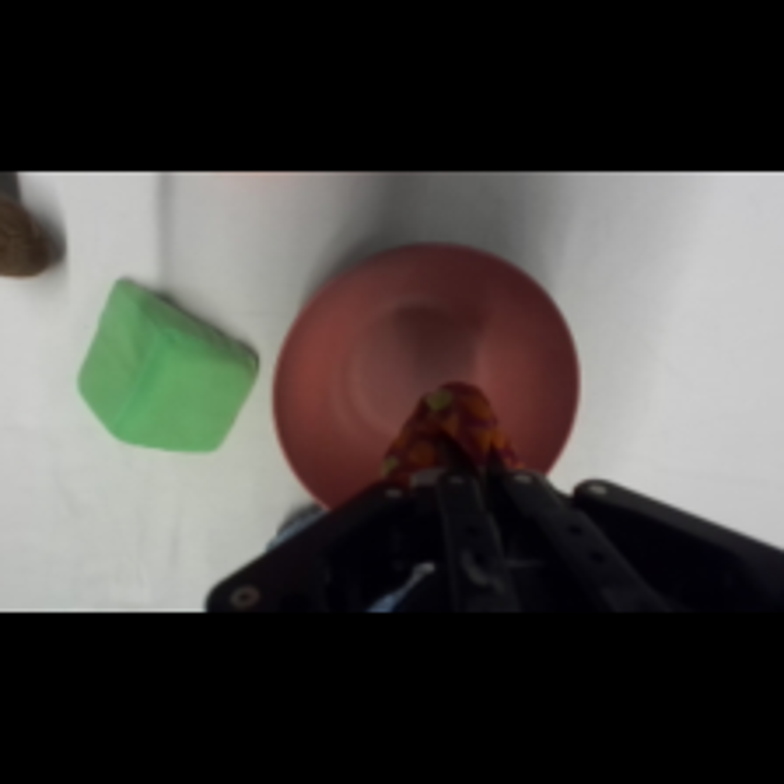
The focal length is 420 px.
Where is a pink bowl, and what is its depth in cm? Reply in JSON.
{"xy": [386, 334], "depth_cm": 28.0}
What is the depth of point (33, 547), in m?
0.311
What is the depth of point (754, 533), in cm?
35.8
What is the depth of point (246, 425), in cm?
29.6
